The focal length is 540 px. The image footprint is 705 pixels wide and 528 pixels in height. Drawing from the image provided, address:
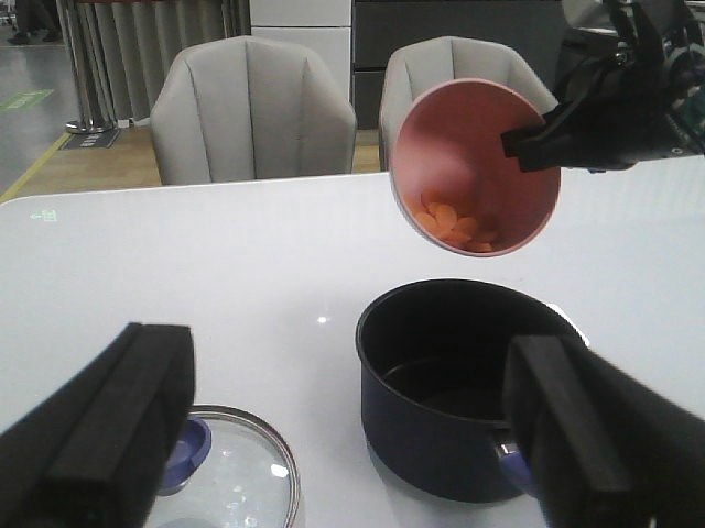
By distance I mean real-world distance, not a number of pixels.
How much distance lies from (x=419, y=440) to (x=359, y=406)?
109 millimetres

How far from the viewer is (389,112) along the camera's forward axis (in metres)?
1.31

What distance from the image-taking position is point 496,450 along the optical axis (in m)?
0.33

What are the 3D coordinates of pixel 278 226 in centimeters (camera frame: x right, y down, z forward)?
(-10.8, -1.9, 77.3)

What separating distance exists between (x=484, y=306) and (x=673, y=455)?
15.95 inches

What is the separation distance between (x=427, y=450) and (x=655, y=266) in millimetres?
471

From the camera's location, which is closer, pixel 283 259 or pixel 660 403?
pixel 660 403

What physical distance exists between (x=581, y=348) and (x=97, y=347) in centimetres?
53.3

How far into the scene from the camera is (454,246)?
1.271 feet

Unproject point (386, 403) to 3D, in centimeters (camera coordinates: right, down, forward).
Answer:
(2.2, 11.2, 37.1)

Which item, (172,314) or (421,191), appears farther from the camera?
(172,314)

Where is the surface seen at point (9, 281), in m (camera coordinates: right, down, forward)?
(-0.402, 0.049, 0.637)

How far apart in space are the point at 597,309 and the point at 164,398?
0.59 metres

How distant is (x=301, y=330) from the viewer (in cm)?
55.9

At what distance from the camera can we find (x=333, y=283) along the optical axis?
0.64 metres

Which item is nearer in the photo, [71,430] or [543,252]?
[71,430]

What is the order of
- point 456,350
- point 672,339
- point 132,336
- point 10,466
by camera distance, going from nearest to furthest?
1. point 10,466
2. point 132,336
3. point 456,350
4. point 672,339

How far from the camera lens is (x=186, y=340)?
0.323ft

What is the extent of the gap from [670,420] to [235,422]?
41.6 cm

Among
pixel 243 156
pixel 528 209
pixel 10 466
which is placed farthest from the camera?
pixel 243 156

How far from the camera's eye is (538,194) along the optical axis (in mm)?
408

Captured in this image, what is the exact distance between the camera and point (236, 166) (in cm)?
137.3

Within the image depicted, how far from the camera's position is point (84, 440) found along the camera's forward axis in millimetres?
71
